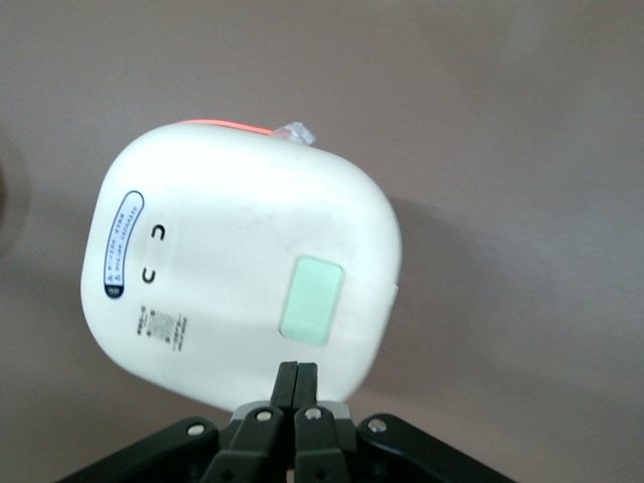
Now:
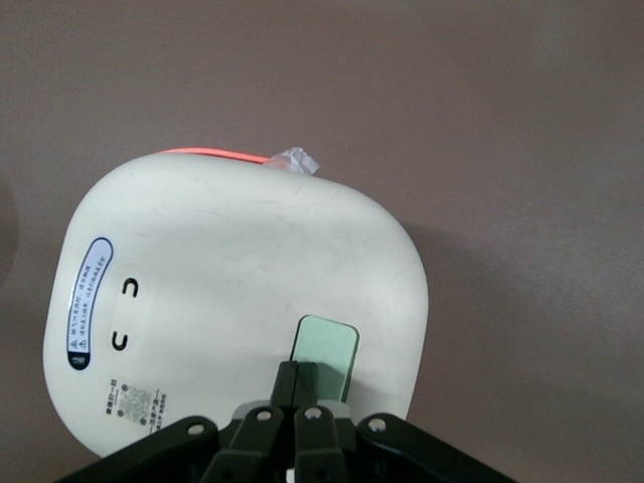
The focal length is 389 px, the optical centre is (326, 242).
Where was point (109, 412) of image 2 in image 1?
[139, 332]
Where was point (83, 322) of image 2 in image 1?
[117, 260]
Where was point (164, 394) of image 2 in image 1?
[185, 318]
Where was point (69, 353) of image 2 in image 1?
[106, 286]
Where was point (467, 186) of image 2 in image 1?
[443, 164]
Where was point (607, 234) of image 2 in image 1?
[561, 211]
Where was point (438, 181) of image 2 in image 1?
[418, 159]
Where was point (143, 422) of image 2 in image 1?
[167, 340]
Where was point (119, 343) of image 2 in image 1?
[148, 277]
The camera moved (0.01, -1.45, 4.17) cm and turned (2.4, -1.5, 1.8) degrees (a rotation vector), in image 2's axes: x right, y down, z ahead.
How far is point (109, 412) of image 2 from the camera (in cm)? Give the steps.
In image 1: (139, 332)
Lens distortion: small
Corrected for the turn = (139, 332) rotated by (-2.4, 1.5, -1.8) degrees = (153, 354)
Shift in y = 354 - 412 = -58 px
Pixels from centre = 354 - 242 = 112 px
Depth = (focal length · move down - pixels from centre · move ahead) / shift = (389 · (-1.45) - 112 · 4.17) / (-58) = (-564.05 - 467.04) / (-58) = -1031.09 / (-58) = 17.8 cm
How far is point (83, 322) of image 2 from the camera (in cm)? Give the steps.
In image 1: (117, 260)
Lens distortion: small
Corrected for the turn = (117, 260) rotated by (-2.4, 1.5, -1.8) degrees = (130, 282)
Shift in x = 130 - 83 = 47 px
Pixels from centre = 130 - 326 = -196 px
Depth = (focal length · move right - pixels from centre · move ahead) / shift = (389 · 0.01 - (-196) · 4.17) / 47 = (3.89 - (-817.32)) / 47 = 821.21 / 47 = 17.5 cm
